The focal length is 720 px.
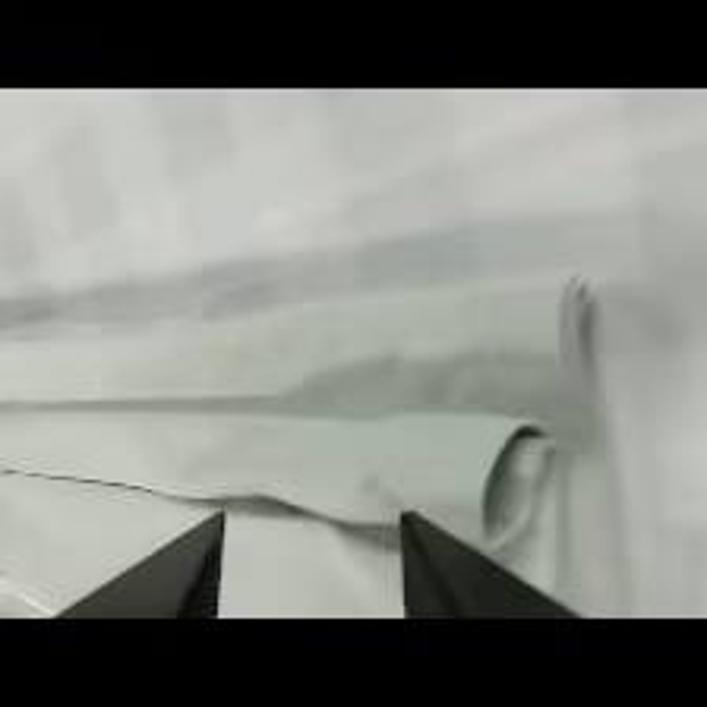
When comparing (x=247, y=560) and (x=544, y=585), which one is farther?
(x=247, y=560)

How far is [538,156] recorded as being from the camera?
0.171 metres

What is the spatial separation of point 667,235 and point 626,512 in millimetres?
70

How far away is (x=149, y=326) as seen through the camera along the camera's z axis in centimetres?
30.5

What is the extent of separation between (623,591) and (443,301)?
90 mm

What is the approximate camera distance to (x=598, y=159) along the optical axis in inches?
6.36

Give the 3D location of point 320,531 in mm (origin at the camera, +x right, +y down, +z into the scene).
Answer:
(5, 52, 271)

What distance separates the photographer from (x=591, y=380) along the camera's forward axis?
0.179m

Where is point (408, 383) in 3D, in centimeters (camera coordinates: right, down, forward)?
(3.1, -0.3, 21.8)

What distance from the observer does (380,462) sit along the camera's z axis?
23.0 centimetres

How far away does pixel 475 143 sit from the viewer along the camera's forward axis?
181 millimetres

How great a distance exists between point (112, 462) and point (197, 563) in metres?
0.206

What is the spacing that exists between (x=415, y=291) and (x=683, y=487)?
0.085 metres

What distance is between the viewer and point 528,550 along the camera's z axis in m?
0.206

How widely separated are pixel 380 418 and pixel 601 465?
0.070 meters

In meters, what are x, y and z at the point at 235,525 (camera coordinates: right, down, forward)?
(-0.031, 0.057, 0.309)

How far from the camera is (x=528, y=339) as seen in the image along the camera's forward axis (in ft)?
0.604

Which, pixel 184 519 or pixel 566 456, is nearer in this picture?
pixel 566 456

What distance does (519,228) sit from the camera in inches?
7.08

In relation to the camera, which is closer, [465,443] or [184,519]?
[465,443]

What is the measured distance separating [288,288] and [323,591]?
0.392ft
